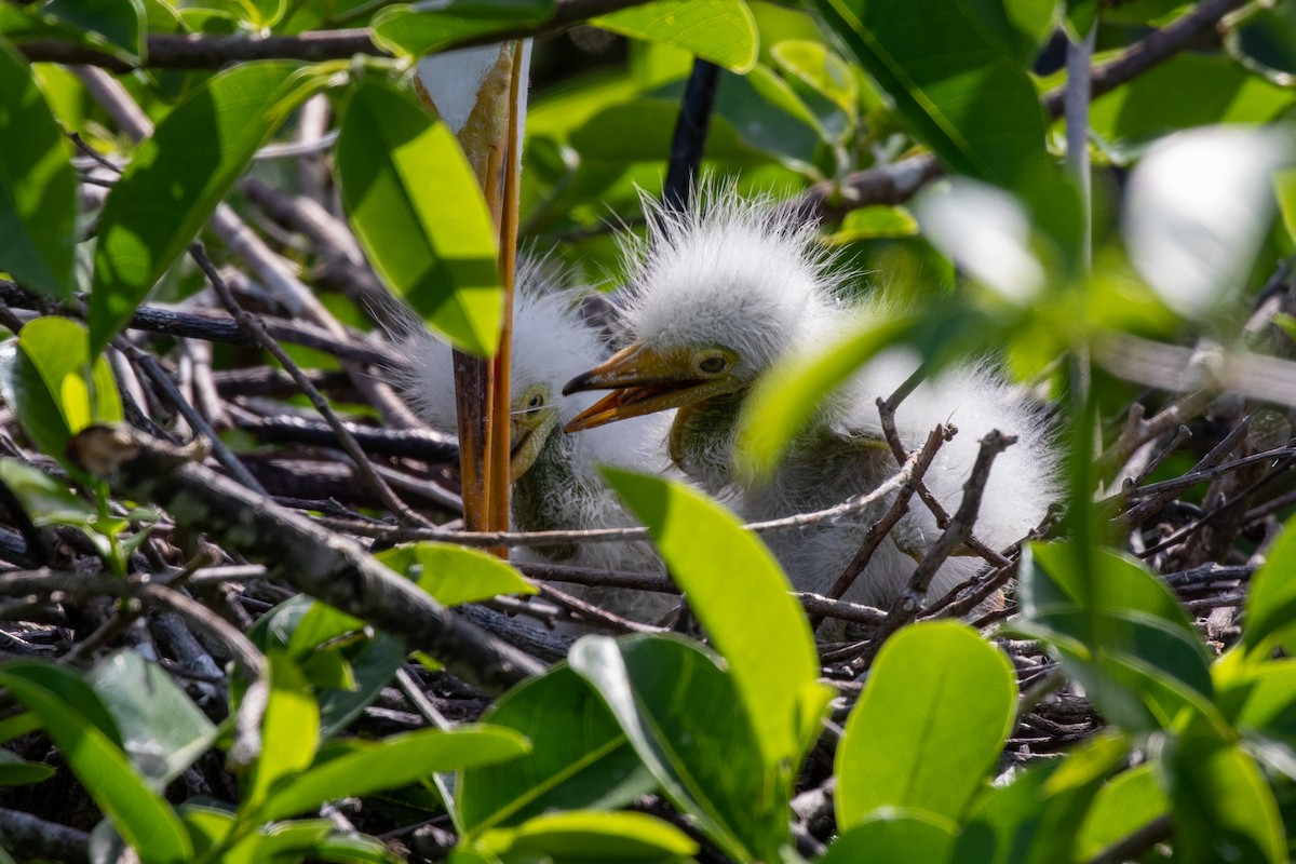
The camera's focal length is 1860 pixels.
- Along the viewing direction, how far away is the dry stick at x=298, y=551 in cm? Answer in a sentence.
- As far as I can tell, the dry stick at x=298, y=551 is 47.4 centimeters from the camera.
